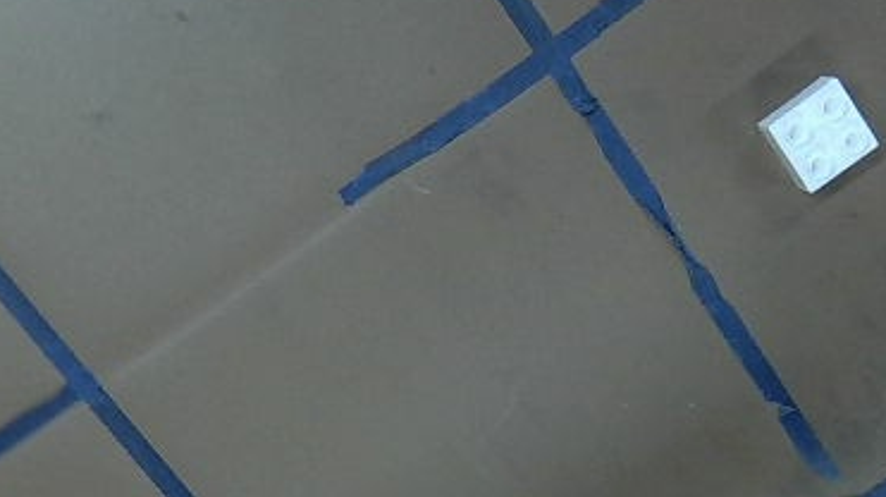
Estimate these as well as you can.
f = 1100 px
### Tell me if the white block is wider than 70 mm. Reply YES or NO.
NO.

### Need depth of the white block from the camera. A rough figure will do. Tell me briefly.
Around 431 mm.

